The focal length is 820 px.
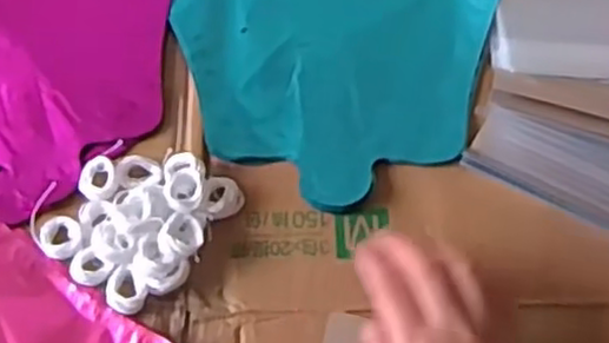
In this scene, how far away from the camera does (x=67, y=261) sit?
49.7cm

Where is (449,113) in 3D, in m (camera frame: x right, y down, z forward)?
(0.095, -0.038, 0.546)

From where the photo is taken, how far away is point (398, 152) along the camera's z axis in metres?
0.534

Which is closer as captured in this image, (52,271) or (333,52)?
(52,271)

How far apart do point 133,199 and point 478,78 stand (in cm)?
24.3

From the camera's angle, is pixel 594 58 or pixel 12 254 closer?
pixel 12 254

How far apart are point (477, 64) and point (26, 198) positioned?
0.312m

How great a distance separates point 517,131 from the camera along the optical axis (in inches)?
20.93

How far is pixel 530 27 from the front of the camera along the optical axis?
0.570 m

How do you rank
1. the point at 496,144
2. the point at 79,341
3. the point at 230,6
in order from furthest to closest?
the point at 230,6, the point at 496,144, the point at 79,341

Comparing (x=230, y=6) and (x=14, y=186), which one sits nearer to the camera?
(x=14, y=186)

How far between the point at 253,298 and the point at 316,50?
0.599 ft

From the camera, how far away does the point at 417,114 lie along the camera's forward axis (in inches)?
21.57

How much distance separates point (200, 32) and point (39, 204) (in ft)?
0.546

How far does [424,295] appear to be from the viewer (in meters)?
0.433

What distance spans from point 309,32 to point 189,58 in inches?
3.42

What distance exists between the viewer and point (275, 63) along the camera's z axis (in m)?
0.568

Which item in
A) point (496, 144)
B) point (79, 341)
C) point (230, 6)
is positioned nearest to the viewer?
point (79, 341)

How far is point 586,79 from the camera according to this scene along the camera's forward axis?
554 mm

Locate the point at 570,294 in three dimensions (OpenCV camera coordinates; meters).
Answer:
(0.146, 0.067, 0.467)

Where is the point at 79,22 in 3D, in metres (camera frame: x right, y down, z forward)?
(-0.163, -0.108, 0.584)

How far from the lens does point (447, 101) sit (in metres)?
0.551

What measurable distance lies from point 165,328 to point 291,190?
11.5cm
